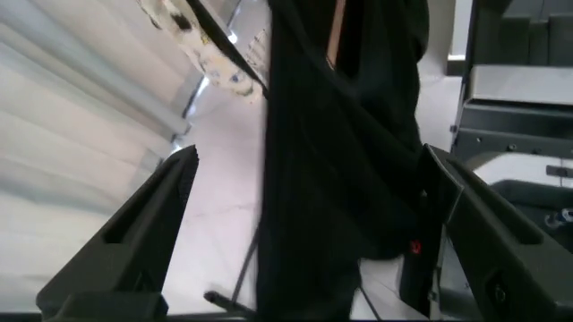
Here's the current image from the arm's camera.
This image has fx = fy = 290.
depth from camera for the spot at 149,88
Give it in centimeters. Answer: Around 142.9 centimeters.
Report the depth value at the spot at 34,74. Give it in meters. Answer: Around 1.031 meters.
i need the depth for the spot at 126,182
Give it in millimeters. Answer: Around 1411 millimeters.
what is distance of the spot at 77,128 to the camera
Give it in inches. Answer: Around 46.8 inches.
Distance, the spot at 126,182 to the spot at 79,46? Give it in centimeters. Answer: Around 62.4 centimeters.
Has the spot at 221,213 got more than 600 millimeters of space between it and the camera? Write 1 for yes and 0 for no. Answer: 1
